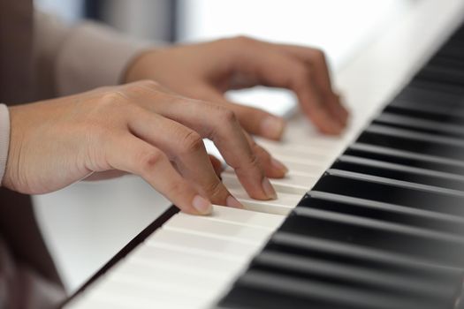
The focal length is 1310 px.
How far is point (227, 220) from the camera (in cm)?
61.1
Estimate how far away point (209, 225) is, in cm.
60.2
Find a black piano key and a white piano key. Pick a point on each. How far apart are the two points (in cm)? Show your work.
Black piano key: at (352, 275), depth ≈ 54.6 cm
White piano key: at (185, 260), depth ≈ 55.9 cm
Difference across the image ≈ 7.1 cm
Depth difference = 55.9 - 54.6 = 1.3 cm
Total distance = sqrt(difference across the image^2 + depth difference^2) = sqrt(7.1^2 + 1.3^2) = 7.2 cm
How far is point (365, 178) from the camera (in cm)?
65.9
